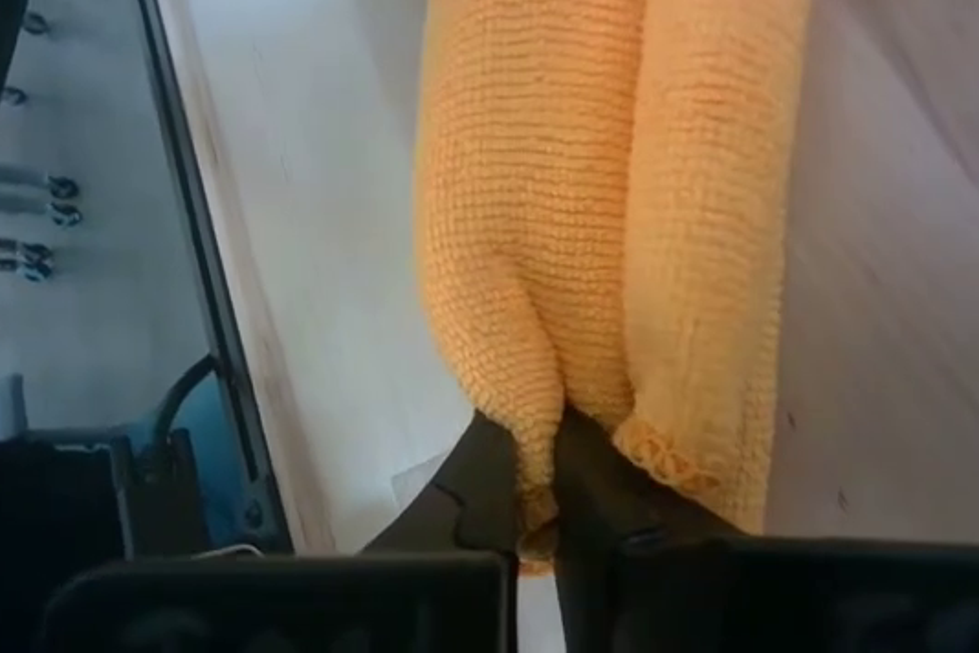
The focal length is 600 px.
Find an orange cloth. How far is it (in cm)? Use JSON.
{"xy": [602, 232], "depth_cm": 9.2}
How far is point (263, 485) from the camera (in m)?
0.186
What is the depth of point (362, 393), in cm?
15.5
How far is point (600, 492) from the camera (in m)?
0.071
